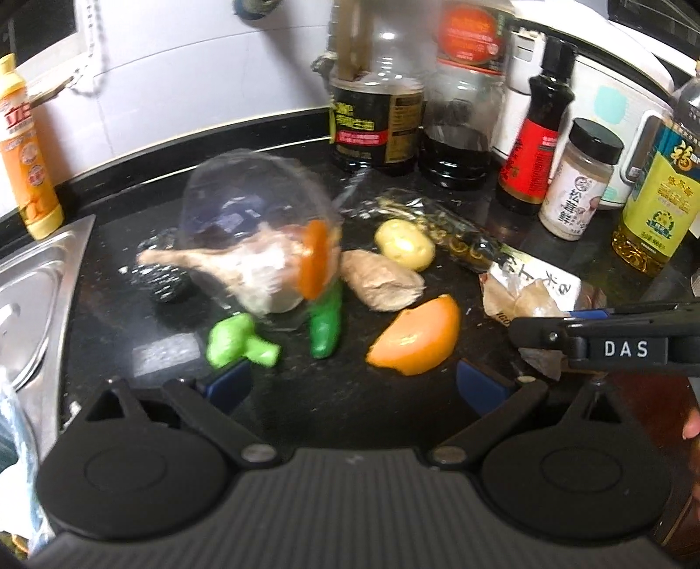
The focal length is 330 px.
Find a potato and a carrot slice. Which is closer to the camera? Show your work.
Potato: pixel (404, 243), depth ≈ 22.7 cm
Carrot slice: pixel (312, 258), depth ≈ 17.2 cm
Compare the depths: 17.2 < 22.7
Closer to the camera: carrot slice
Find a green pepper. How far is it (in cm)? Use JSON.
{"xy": [325, 328], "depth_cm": 19.4}
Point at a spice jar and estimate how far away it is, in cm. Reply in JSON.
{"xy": [577, 179], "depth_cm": 24.1}
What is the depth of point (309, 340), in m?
0.20
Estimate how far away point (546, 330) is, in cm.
15.9
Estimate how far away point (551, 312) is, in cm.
18.5
